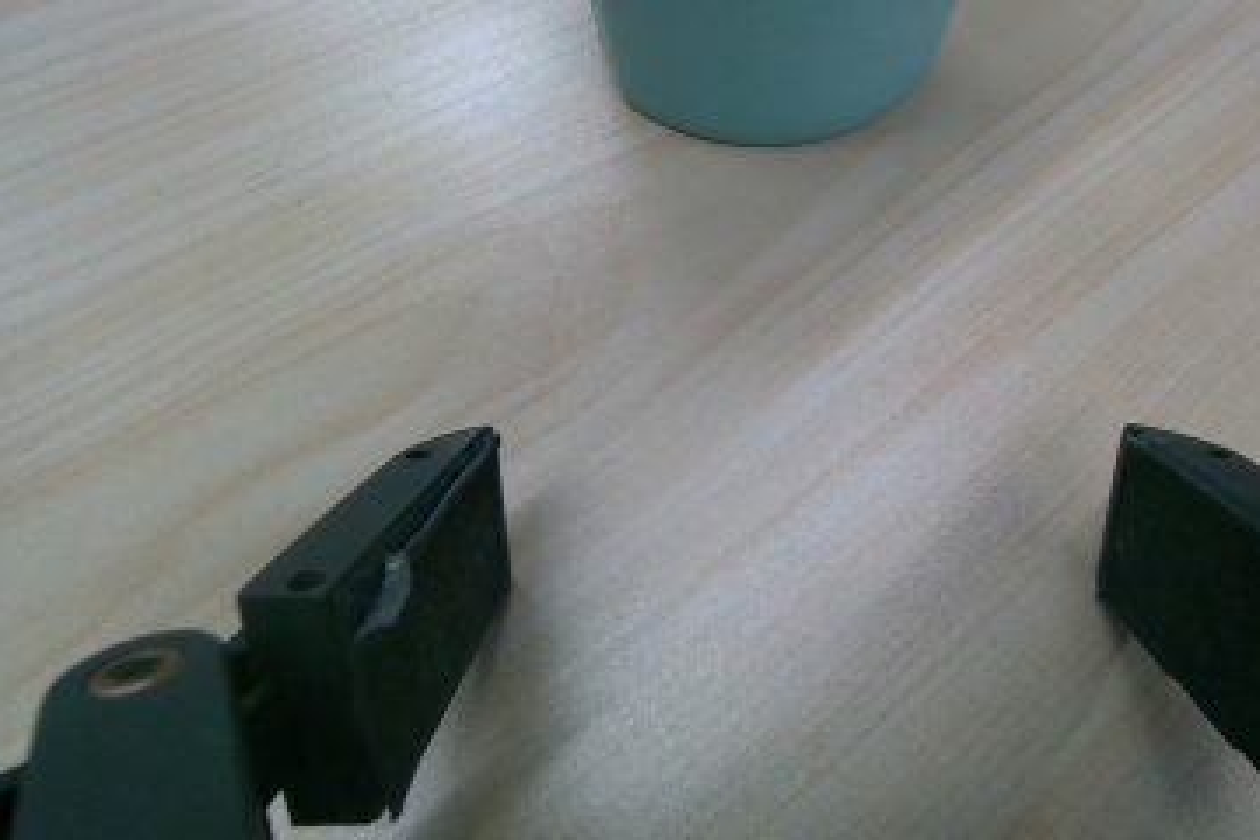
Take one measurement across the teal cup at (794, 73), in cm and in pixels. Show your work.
Actual size ≈ 5.8 cm
Opposite edges: (614, 73), (925, 73)
Size in the image = 925 - 614 = 311 px
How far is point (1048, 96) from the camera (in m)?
0.15
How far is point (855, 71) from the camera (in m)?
0.13
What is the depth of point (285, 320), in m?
0.12
